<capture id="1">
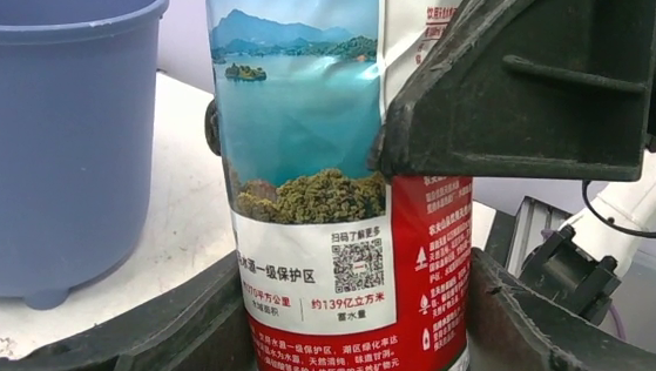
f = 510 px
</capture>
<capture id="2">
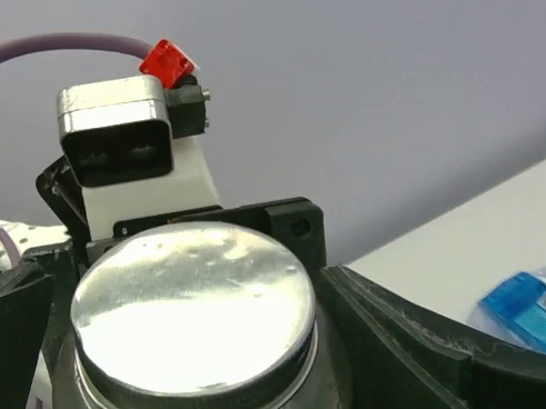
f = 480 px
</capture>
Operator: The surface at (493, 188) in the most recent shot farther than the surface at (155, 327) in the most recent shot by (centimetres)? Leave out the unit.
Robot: 73.4
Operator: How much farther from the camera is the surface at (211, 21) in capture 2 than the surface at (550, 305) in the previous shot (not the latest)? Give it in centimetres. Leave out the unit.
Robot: 55.4
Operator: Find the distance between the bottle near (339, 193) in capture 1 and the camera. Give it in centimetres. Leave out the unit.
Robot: 9.2
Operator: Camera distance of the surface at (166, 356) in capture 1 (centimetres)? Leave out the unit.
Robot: 8.0
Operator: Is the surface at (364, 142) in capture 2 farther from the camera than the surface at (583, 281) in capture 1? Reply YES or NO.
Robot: YES
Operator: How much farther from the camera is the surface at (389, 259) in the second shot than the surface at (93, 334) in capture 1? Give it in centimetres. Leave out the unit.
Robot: 67.4
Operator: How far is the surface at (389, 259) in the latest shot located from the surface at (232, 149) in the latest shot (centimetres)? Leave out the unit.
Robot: 28.7
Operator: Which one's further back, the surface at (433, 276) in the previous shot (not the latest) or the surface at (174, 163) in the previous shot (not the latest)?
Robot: surface at (174, 163) in the previous shot (not the latest)
